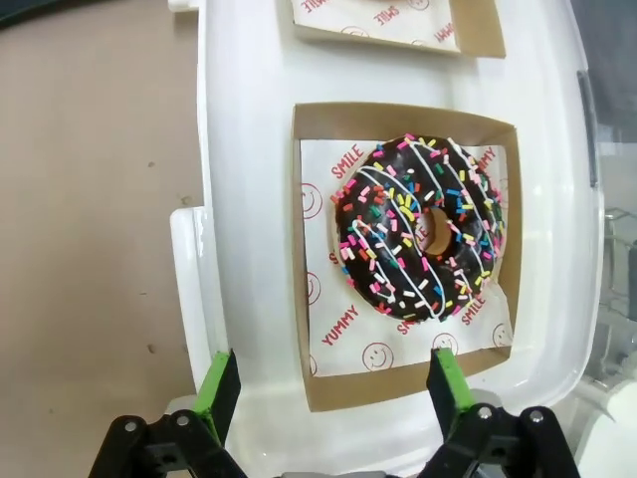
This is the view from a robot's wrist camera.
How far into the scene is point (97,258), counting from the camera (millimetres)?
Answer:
Estimated at 162 millimetres.
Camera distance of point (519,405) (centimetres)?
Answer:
Roughly 23.0 centimetres from the viewpoint.
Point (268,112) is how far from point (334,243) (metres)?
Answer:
Close to 0.074 metres.
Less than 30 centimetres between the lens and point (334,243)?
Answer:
Yes
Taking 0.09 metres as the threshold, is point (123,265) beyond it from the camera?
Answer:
Yes
